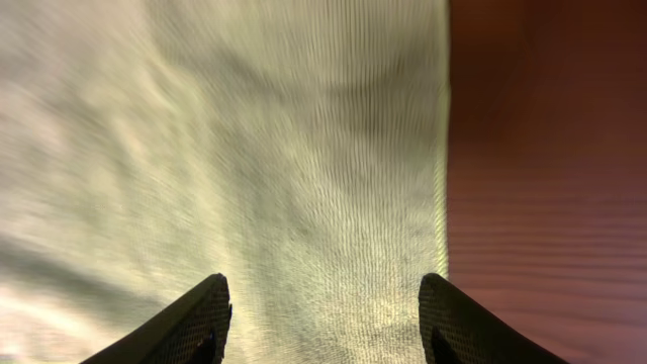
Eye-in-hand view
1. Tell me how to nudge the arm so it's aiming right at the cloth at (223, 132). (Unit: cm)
left by 4.7 cm, up by 2.6 cm
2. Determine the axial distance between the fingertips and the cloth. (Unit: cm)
8.2 cm
